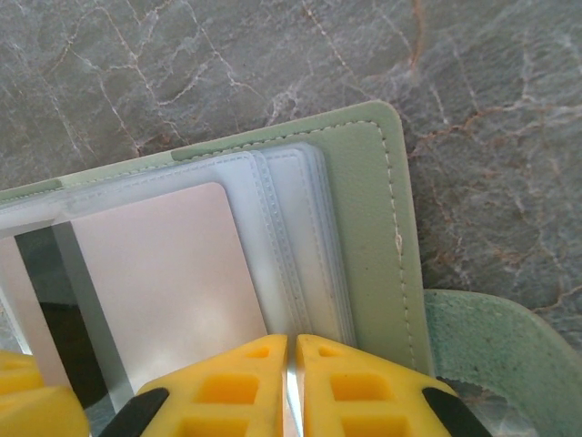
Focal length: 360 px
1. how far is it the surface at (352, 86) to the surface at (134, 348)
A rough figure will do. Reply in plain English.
The distance of the surface at (352, 86) from the surface at (134, 348) is about 8 cm.
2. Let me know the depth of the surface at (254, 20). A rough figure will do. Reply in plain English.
The camera is separated from the surface at (254, 20) by 8 cm.
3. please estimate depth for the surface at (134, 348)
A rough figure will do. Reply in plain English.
From the lens, the surface at (134, 348) is about 9 cm away.
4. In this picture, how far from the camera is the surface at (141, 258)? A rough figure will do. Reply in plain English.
The depth of the surface at (141, 258) is 9 cm.
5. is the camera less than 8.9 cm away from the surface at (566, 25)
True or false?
true
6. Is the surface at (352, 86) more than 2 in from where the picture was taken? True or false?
true
